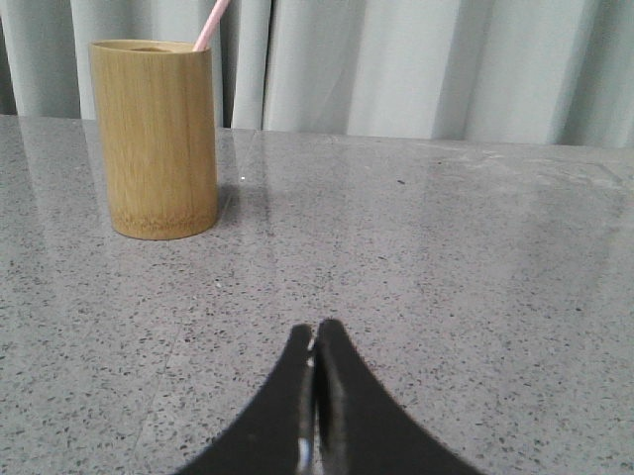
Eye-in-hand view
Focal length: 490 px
Query: If this photo were flipped left-to-right, on which side would the bamboo cup appear, left or right?
a) left b) right
Result: b)
Query: If the bamboo cup were pushed a little toward the right edge of the frame, would it get farther from the centre?
a) no b) yes
Result: a)
